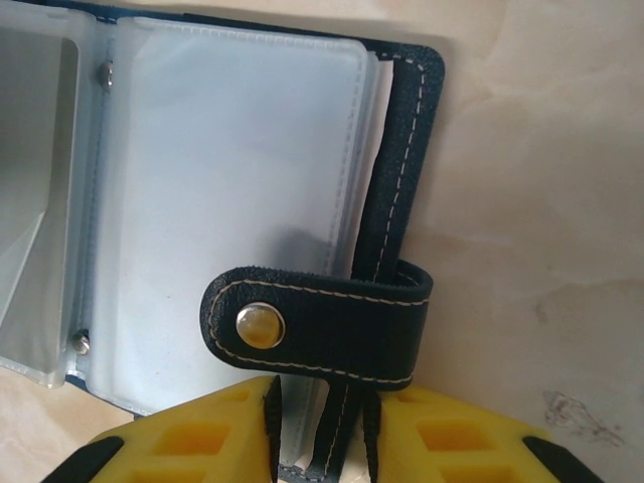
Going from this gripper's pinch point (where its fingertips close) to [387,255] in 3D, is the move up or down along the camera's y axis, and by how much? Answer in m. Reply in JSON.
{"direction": "up", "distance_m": 0.033}

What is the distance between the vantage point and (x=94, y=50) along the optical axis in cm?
9.0

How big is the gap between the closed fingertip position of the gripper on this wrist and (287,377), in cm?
1.1

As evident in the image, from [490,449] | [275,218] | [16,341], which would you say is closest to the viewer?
[490,449]

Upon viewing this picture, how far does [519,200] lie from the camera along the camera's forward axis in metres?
0.078

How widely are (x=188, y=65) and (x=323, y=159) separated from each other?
0.119 feet

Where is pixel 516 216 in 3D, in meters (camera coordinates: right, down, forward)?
(0.039, -0.006, 0.079)

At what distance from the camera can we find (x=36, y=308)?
107mm

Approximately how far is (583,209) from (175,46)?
0.089 metres

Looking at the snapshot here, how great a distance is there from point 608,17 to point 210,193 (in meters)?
0.083

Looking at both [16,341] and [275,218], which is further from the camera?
[16,341]

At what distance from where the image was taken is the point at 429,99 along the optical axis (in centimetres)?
7.4

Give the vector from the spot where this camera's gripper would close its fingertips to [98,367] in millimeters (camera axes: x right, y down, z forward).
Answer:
(-62, -2, 14)

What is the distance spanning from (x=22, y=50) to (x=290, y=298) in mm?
91

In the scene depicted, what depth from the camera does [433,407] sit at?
73 millimetres

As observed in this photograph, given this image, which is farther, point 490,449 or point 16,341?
point 16,341

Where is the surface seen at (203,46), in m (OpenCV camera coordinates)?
(-0.025, -0.042, 0.082)

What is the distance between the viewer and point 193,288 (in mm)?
92

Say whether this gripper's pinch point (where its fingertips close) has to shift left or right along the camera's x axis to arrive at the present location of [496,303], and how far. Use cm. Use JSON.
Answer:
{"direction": "right", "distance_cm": 3.6}

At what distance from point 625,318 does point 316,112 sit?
7.2 centimetres

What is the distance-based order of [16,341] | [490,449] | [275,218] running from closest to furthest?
1. [490,449]
2. [275,218]
3. [16,341]

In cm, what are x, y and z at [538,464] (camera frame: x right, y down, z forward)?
(3.1, 3.1, 5.6)

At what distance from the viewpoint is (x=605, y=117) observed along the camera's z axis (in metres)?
0.072

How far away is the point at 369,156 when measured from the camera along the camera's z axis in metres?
0.076

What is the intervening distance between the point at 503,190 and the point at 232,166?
56 mm

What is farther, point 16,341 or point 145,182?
point 16,341

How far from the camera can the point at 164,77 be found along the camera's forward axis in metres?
0.086
